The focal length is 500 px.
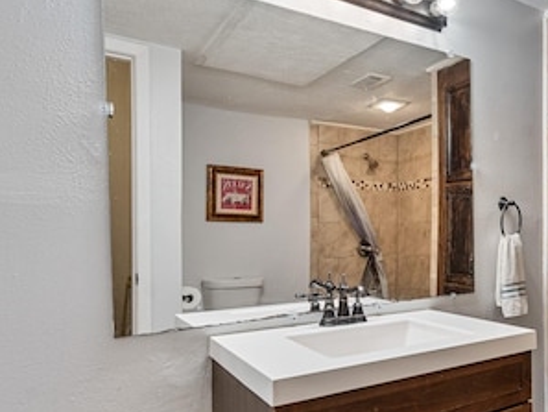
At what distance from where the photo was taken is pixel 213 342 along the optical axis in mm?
1513

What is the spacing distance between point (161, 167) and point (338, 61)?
2.41 ft

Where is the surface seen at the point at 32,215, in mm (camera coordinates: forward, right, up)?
(1385, -569, -30)

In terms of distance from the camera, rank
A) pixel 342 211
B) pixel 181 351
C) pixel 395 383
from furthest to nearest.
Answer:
pixel 342 211 > pixel 181 351 > pixel 395 383

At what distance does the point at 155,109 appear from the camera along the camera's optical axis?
5.11 ft

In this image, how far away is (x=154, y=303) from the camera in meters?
1.49

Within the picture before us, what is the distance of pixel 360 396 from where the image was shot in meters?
1.17

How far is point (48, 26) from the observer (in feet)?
4.70

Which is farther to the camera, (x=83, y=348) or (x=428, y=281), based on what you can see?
(x=428, y=281)

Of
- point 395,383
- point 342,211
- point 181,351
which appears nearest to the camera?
point 395,383

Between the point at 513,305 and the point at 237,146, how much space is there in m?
1.31

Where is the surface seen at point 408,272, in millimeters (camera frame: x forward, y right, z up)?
(1903, 540, -266)

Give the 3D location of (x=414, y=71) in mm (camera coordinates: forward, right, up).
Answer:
(1940, 563, 532)

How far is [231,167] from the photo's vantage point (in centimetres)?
163

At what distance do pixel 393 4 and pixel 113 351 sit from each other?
4.86 ft

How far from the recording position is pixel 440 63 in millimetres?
1969

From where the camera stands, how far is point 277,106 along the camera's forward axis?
5.66ft

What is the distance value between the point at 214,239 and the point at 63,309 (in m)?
0.43

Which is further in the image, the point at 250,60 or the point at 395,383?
the point at 250,60

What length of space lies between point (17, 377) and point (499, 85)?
6.58 feet

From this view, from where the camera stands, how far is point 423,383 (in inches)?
48.6

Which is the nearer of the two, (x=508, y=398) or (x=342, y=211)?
(x=508, y=398)

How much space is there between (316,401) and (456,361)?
421 millimetres
